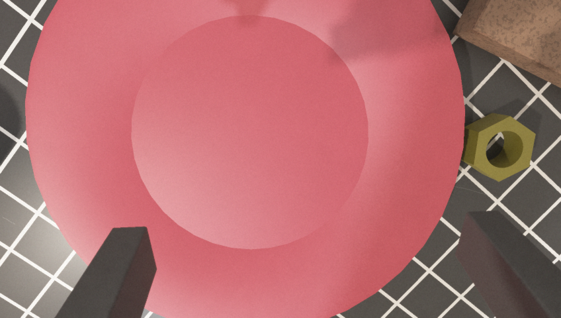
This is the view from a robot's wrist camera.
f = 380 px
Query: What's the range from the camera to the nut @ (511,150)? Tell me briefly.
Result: The range from the camera to the nut @ (511,150) is 218 millimeters.
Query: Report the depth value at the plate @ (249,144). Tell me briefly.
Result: The plate @ (249,144) has a depth from the camera of 215 millimeters.
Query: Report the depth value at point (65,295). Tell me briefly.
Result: The range from the camera to point (65,295) is 236 millimeters.
